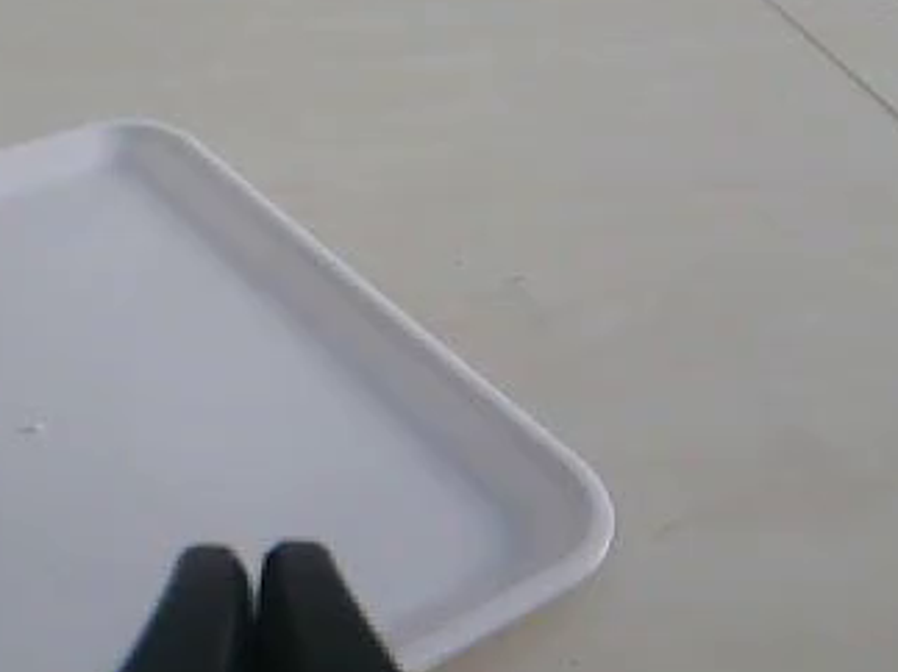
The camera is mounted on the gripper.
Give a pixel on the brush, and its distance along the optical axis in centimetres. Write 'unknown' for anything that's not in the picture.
unknown
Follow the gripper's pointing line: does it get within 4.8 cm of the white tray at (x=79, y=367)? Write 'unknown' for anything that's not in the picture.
no
